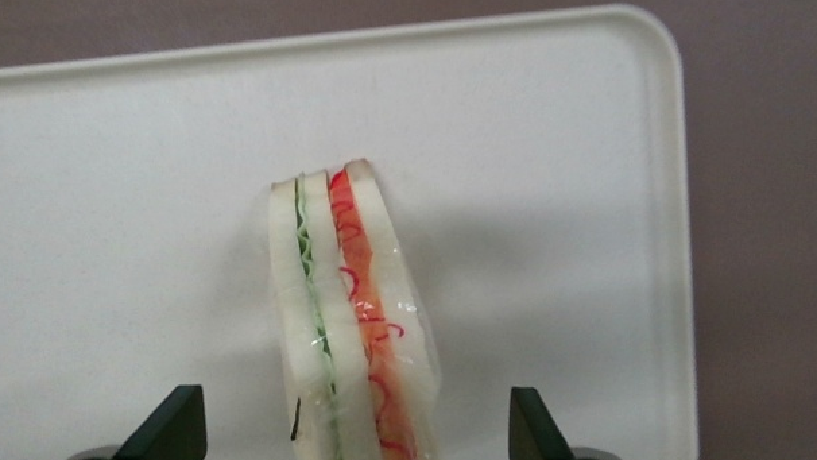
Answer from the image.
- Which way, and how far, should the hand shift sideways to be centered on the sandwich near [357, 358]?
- 0.2 centimeters to the left.
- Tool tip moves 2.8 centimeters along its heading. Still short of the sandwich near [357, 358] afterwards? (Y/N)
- N.
